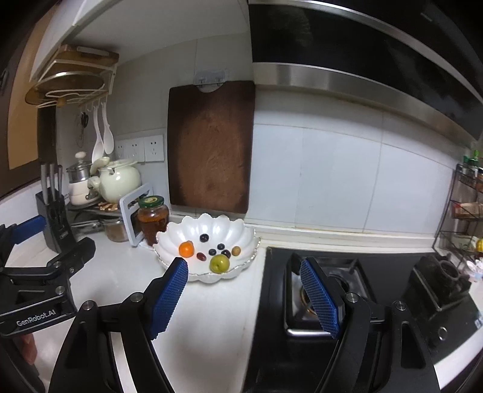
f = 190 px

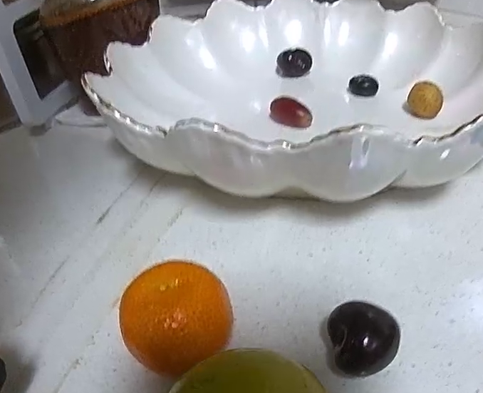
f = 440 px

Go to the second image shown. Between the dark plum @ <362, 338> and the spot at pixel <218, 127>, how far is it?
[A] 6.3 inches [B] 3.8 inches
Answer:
[B]
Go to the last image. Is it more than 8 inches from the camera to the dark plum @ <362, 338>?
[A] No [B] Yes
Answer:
[A]
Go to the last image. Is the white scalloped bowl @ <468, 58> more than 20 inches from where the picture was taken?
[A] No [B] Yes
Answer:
[A]
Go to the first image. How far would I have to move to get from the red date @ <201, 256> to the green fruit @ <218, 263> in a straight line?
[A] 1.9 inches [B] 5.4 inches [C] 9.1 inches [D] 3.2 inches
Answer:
[D]
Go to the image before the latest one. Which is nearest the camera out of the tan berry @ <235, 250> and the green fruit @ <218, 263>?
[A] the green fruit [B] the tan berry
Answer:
[A]
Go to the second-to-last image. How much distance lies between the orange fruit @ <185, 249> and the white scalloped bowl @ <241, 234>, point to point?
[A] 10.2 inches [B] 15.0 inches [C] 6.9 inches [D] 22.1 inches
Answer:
[C]
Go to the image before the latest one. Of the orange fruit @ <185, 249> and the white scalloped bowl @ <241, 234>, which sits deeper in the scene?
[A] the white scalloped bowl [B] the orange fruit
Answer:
[A]
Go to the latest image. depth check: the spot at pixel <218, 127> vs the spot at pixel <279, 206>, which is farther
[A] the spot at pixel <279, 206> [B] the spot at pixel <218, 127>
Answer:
[A]
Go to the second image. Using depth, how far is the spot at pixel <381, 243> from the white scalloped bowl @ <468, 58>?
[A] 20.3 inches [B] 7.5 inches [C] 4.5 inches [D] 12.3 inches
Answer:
[B]
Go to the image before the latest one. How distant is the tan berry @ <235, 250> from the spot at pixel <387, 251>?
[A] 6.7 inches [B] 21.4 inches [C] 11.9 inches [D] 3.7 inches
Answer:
[B]
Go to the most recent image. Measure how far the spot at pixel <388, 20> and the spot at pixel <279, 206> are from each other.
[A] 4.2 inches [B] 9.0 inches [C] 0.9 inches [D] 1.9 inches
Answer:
[B]
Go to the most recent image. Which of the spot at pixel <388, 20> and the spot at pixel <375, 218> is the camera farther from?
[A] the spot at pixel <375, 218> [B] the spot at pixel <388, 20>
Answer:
[B]
